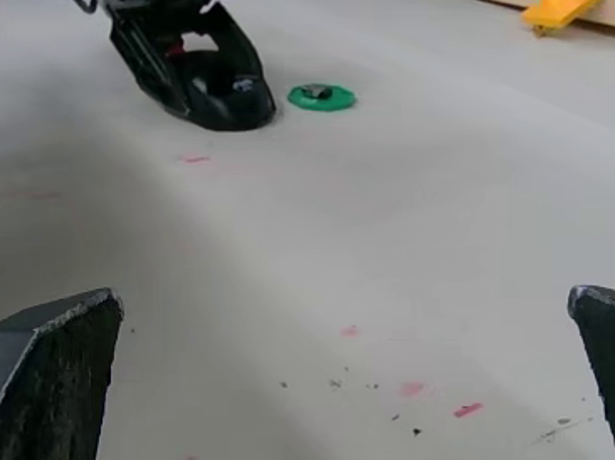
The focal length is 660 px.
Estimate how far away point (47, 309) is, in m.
0.084
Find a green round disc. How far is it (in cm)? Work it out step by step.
Position in the image: (308, 96)
Edges: (288, 98), (355, 98)
Size in the image = 355 − 288 = 67 px
True size ≈ 4.9 cm
Depth = focal length × true size / size in the image = 660 × 4.9 / 67 = 48.3 cm
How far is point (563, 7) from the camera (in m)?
0.641
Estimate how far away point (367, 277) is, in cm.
28.0
